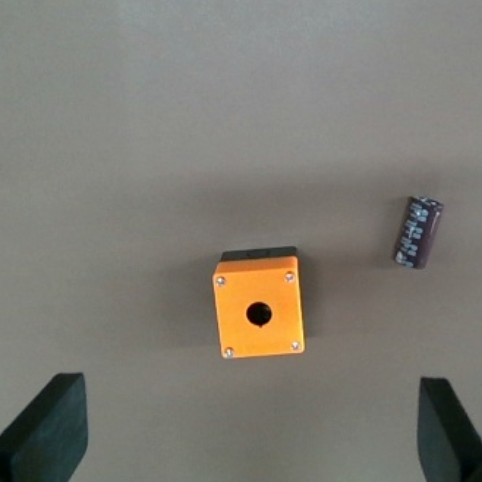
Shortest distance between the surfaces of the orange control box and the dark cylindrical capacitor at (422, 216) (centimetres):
8.9
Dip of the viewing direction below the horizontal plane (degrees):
72
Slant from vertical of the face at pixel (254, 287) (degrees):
87
